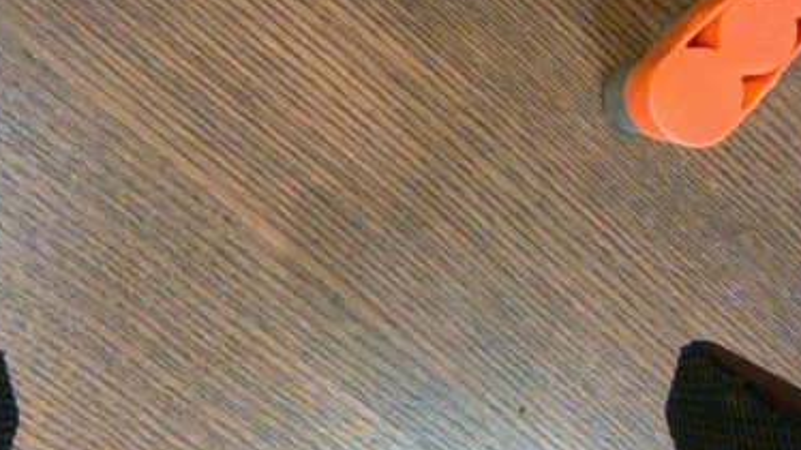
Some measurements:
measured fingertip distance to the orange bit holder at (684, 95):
8.1cm.
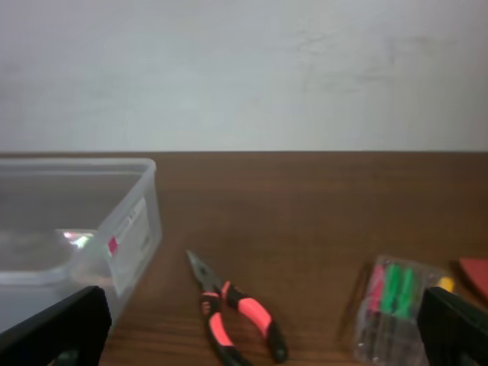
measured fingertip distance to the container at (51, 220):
42.7cm.
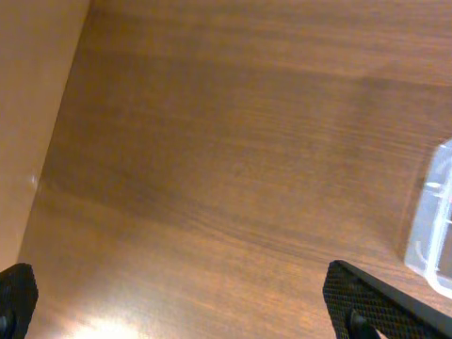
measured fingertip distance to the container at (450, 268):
43.8cm.
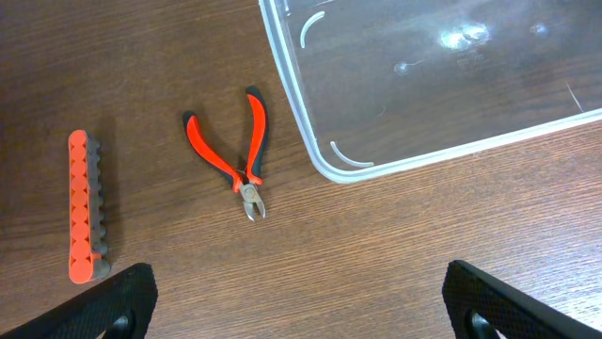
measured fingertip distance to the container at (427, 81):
22.2cm.
